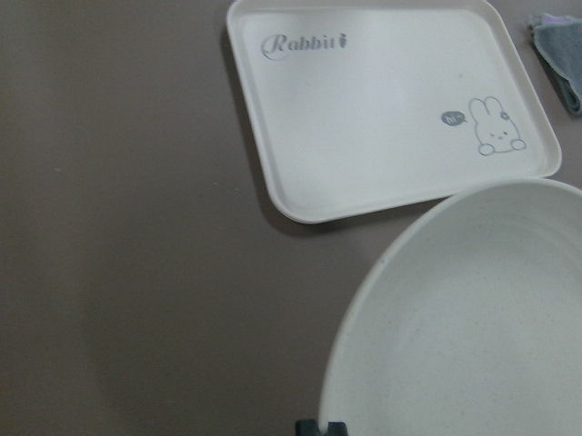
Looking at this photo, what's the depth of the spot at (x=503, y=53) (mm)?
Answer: Roughly 459 mm.
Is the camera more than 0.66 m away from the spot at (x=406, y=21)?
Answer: No.
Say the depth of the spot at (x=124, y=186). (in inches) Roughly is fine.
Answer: Roughly 12 in.
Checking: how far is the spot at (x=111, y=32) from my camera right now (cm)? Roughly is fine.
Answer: Roughly 34 cm.
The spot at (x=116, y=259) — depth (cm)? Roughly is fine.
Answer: Roughly 29 cm.
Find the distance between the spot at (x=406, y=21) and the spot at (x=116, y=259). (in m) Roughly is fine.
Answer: Roughly 0.36 m.
